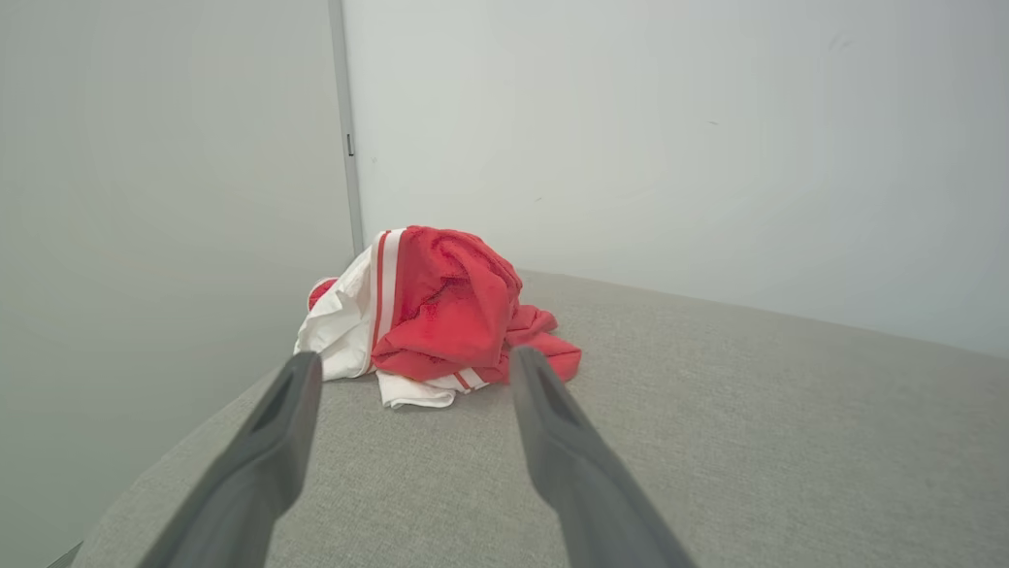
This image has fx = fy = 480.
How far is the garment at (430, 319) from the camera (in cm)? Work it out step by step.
Real size ≈ 12.5 cm
Opposite edges: (411, 227), (449, 403)
Size in pixels = √((449 - 411)² + (403 - 227)²) = 180 px
Distance from the camera = focal length · real size / size in pixels = 480 · 12.5 / 180 = 33.3 cm
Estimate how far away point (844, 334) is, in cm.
41.2
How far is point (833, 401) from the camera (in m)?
0.320
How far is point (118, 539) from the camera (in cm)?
29.8
